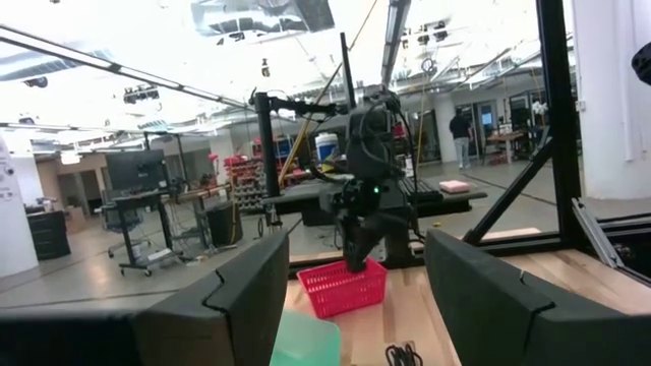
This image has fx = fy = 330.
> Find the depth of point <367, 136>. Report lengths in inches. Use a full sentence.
From the lens, point <367, 136> is about 19.5 in away.
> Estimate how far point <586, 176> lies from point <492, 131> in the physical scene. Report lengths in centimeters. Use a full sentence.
Going straight from point <492, 131> to point <586, 176> covers 142.6 cm.
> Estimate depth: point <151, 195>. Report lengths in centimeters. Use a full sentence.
Along the camera's viewing axis, point <151, 195> is 357.5 cm out.
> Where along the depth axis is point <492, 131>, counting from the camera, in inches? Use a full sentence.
The range from the camera to point <492, 131> is 176.5 in.
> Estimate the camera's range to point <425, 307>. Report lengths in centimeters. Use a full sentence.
In camera coordinates, point <425, 307> has a depth of 54.6 cm.
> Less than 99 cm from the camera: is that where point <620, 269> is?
Yes
